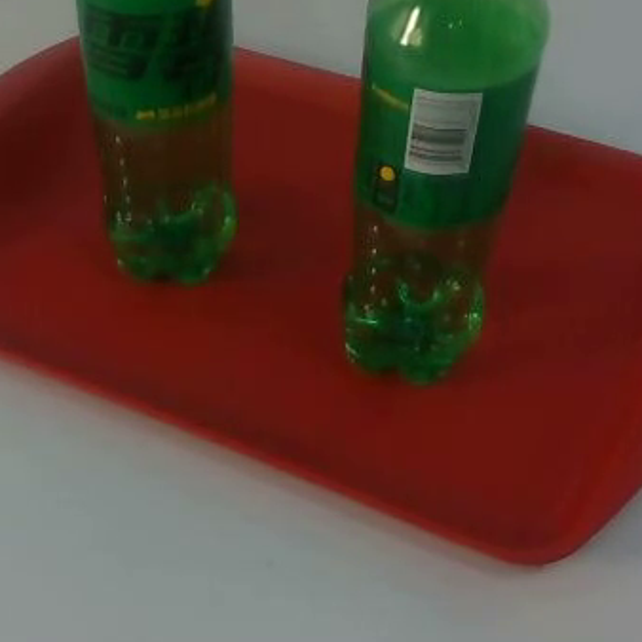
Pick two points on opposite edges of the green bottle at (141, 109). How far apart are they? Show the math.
Physical size ≈ 5.7 cm
Endpoints: (94, 111), (228, 107)
Size in pixels = √((228 − 94)² + (111 − 107)²) = 134 px
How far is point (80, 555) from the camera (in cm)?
46.3
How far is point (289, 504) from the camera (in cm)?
47.5
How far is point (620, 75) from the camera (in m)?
0.65
